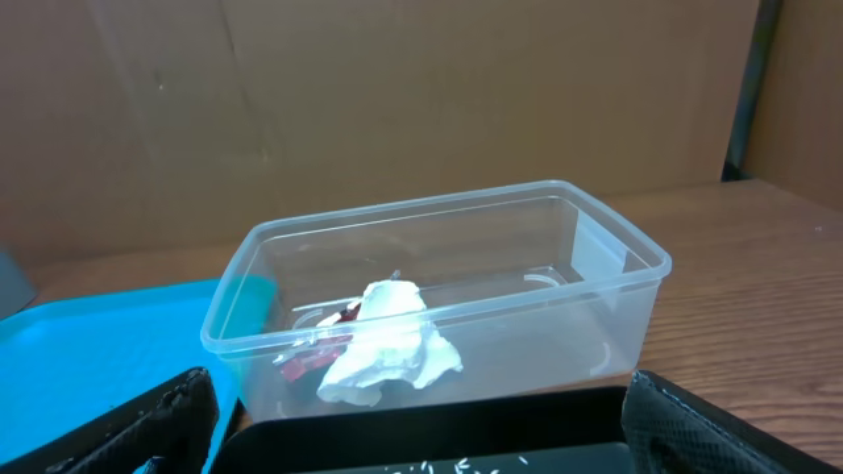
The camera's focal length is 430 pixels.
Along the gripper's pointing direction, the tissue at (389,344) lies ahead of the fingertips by one hundred fifty-three millimetres.
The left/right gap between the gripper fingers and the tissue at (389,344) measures twenty millimetres to the left.
